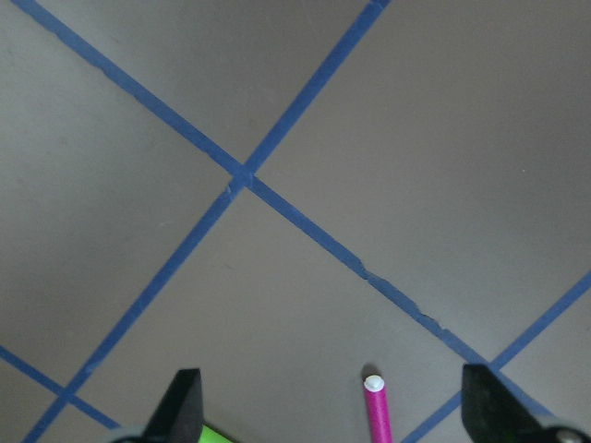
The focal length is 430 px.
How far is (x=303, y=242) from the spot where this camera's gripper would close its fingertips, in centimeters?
15.1

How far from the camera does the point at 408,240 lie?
30.0cm

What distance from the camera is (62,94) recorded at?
284mm

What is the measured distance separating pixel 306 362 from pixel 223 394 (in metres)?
0.074

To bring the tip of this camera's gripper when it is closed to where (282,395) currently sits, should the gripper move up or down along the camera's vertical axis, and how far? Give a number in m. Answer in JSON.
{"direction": "down", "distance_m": 0.081}

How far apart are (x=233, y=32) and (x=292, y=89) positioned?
50mm

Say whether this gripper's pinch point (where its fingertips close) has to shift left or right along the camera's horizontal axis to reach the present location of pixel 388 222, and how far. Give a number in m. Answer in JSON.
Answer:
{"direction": "right", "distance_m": 0.050}

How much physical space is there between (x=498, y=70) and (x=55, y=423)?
1.424 ft

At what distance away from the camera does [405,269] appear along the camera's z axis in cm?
30.6

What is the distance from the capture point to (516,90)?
0.269 metres

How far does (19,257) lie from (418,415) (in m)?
0.332

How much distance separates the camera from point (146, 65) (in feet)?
0.908

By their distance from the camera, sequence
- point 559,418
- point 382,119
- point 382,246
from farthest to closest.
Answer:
point 559,418 → point 382,246 → point 382,119

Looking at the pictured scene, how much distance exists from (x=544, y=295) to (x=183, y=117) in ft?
0.925

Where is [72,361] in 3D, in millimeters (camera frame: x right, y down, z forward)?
(-183, 115, 342)

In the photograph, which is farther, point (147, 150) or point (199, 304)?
point (199, 304)

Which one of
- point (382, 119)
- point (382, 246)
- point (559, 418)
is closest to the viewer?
point (382, 119)

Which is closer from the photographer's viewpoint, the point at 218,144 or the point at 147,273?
the point at 218,144

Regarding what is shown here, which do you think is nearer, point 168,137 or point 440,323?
point 168,137

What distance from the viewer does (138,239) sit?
31.0cm

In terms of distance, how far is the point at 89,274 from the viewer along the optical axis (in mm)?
320

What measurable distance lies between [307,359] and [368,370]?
0.160 ft

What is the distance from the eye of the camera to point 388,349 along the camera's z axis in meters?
0.325

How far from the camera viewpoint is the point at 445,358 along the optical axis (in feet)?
1.066

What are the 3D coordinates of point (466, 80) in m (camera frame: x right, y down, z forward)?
(0.104, -0.087, 0.269)

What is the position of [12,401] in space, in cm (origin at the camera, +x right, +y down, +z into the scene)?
(-24.2, 15.3, 35.5)

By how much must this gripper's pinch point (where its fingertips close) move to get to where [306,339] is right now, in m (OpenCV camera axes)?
(-0.007, 0.032, 0.166)
